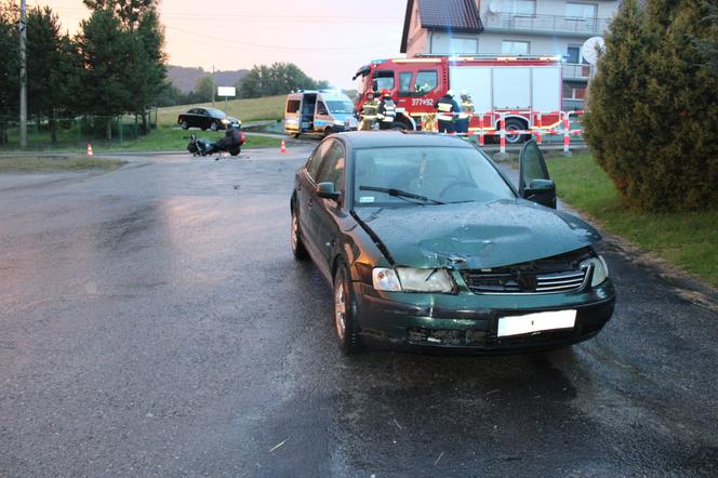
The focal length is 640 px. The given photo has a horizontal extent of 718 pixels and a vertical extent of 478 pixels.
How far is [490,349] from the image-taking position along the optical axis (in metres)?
3.72

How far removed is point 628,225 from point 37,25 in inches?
1418

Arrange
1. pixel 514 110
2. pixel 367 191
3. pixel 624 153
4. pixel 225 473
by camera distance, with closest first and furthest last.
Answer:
pixel 225 473
pixel 367 191
pixel 624 153
pixel 514 110

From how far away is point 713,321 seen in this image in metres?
5.12

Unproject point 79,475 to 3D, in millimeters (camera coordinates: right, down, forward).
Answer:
(-1303, 1102, 2963)

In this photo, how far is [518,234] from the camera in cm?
414

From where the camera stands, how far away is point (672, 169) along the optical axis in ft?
26.7

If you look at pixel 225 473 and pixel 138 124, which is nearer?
pixel 225 473

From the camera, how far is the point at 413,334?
3779 millimetres

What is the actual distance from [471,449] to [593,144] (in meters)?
7.14

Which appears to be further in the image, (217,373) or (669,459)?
(217,373)

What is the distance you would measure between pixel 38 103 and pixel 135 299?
1378 inches

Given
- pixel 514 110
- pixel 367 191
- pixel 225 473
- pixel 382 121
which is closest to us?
pixel 225 473

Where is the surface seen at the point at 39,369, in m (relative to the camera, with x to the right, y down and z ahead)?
(-2.10, 0.86, 4.18)

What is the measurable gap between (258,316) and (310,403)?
1744 mm

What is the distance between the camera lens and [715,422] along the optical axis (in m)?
3.46

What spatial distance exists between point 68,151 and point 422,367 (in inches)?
1147

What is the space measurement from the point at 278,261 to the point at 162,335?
8.38 feet

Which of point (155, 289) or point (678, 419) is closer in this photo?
point (678, 419)

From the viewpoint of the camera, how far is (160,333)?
491cm

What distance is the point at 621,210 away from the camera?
9.51 metres

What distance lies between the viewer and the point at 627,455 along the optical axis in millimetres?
3129

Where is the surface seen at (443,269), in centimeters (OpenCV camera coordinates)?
(51, 18, 381)
